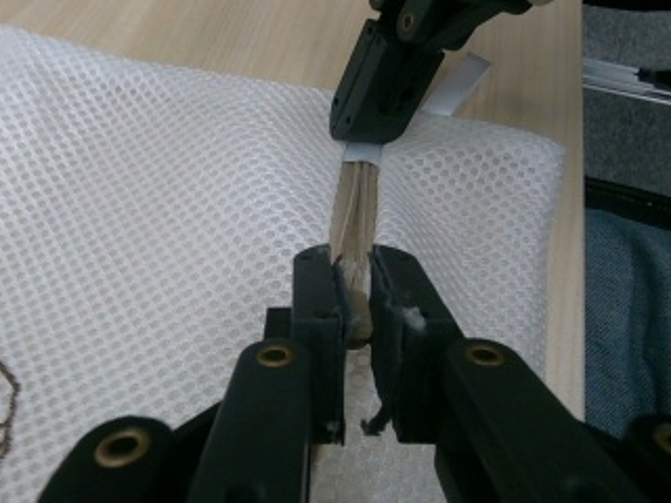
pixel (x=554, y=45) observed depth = 0.207 m
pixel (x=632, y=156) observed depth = 0.983 m
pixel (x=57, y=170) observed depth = 0.158 m
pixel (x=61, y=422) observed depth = 0.125 m
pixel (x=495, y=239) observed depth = 0.151 m
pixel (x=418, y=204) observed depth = 0.156 m
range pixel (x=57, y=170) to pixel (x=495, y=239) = 0.154 m
